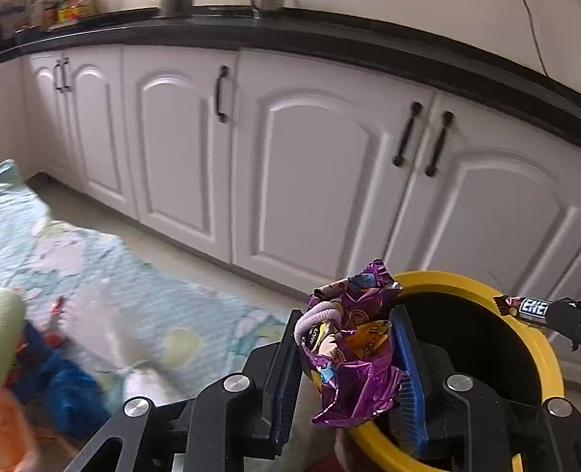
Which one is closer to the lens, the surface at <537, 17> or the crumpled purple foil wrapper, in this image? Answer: the crumpled purple foil wrapper
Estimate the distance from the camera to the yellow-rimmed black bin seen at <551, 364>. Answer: 28.3 cm
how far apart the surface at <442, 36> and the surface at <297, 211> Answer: 73.8 cm
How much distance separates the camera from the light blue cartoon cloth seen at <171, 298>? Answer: 27.8 cm
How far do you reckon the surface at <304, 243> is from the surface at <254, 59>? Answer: 43.5 cm
